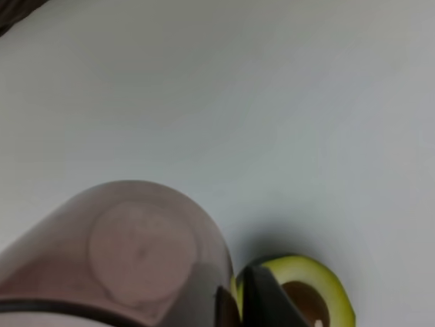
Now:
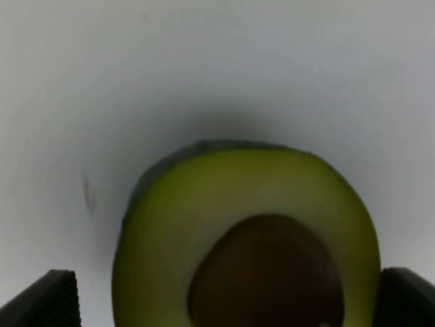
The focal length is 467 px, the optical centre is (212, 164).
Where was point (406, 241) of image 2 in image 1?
[356, 271]
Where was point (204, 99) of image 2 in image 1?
[229, 244]
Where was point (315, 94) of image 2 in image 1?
[278, 222]
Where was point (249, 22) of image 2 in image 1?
[235, 205]
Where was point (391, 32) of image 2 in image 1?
[299, 184]
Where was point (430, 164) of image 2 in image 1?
[348, 232]
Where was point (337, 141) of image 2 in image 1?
[298, 238]
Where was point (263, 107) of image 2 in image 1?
[257, 237]
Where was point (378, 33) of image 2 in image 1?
[294, 187]
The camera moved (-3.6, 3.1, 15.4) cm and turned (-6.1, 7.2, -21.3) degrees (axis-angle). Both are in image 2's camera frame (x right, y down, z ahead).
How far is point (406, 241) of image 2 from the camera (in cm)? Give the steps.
In image 1: (356, 271)
Lens distortion: small
Corrected for the turn = (356, 271) rotated by (6.1, -7.2, 21.3) degrees = (256, 251)
Parallax in x = 256 − 406 = -150 px
Pixels from centre = 256 − 212 = 44 px
Depth = (focal length × move right − pixels from centre × move ahead) ÷ parallax = (467 × (-3.6) − 44 × 15.4) ÷ (-150) = (-1681.2 − 677.6) ÷ (-150) = -2358.8 ÷ (-150) = 15.7 cm
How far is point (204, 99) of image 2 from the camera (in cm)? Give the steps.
In image 1: (229, 244)
Lens distortion: small
Corrected for the turn = (229, 244) rotated by (6.1, -7.2, 21.3) degrees = (151, 185)
Parallax in y = 185 − 99 = 86 px
Pixels from centre = 185 − 164 = 21 px
Depth = (focal length × move down − pixels from centre × move ahead) ÷ parallax = (467 × 3.1 − 21 × 15.4) ÷ 86 = (1447.7 − 323.4) ÷ 86 = 1124.3 ÷ 86 = 13.1 cm
